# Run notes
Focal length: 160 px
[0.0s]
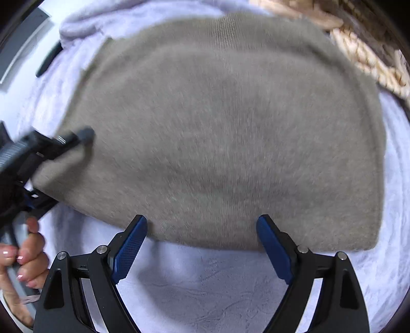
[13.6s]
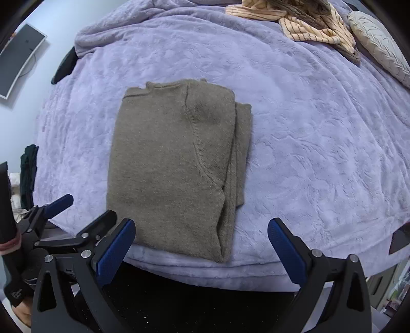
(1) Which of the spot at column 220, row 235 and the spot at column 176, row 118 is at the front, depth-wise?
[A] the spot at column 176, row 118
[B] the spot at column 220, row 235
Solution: [B]
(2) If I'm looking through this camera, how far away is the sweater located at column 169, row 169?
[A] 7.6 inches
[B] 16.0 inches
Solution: [A]
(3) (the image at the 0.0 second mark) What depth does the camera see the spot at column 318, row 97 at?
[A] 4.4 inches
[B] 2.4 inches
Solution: [A]
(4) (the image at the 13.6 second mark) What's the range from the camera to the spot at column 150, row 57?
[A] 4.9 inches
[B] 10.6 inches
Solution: [B]
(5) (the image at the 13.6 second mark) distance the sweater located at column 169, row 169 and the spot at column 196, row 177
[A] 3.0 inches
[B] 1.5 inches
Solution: [B]
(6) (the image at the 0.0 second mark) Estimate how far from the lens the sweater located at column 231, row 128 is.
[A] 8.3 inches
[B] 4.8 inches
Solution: [B]
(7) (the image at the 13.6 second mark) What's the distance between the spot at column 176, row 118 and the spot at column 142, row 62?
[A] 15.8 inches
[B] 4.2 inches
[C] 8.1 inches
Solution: [C]
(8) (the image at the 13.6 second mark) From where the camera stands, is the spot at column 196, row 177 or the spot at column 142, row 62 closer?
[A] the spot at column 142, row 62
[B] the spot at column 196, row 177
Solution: [B]
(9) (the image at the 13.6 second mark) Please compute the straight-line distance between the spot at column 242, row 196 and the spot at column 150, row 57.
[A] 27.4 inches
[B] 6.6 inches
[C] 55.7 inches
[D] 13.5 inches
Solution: [D]
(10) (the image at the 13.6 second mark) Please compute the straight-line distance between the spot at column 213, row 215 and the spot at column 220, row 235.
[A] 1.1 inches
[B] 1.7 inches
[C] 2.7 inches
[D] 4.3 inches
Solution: [A]
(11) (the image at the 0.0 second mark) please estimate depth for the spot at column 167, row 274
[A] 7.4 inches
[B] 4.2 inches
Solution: [B]
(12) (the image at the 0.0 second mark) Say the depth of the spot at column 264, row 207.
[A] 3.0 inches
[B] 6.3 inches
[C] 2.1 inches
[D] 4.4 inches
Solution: [D]
